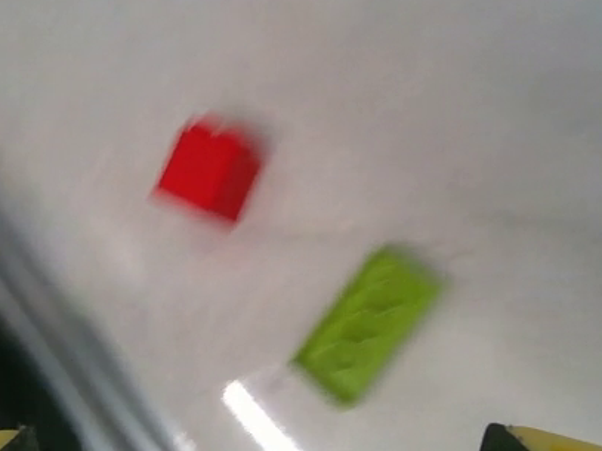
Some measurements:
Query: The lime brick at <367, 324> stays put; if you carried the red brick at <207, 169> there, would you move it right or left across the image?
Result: right
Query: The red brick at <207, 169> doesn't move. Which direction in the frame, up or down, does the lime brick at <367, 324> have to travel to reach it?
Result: up
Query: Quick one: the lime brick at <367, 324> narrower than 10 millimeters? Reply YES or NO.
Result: NO.
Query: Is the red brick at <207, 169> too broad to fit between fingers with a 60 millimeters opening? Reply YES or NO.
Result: NO.
